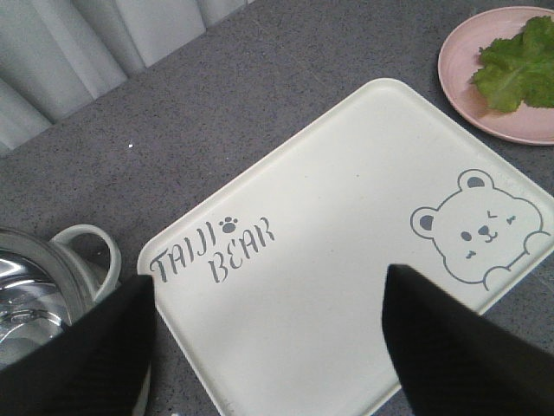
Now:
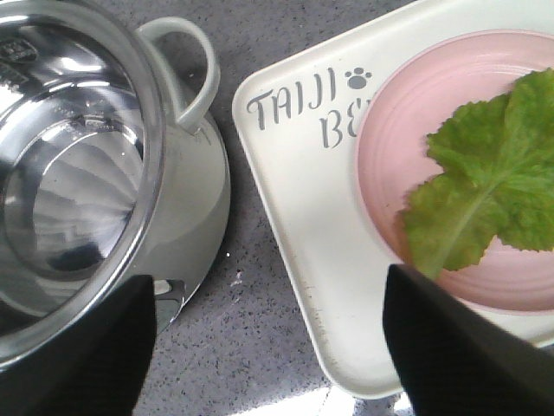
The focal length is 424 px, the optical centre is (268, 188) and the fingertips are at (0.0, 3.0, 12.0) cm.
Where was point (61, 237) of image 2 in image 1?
out of view
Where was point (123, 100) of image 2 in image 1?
[42, 289]
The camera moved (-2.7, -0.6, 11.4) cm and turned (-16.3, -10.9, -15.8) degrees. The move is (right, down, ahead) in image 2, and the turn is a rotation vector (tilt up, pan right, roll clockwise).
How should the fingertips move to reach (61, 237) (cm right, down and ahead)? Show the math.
Same point in image 1: out of view, so can't triangulate
Estimated depth ≈ 32.7 cm
Right of the camera ≈ -15.8 cm
Down from the camera ≈ 3.7 cm
Offset = (right, down, depth) − fingertips = (-15.8, 3.7, 32.7) − (0.0, 3.0, 12.0) = (-15.8, 0.7, 20.7) cm
Between the fingers? no
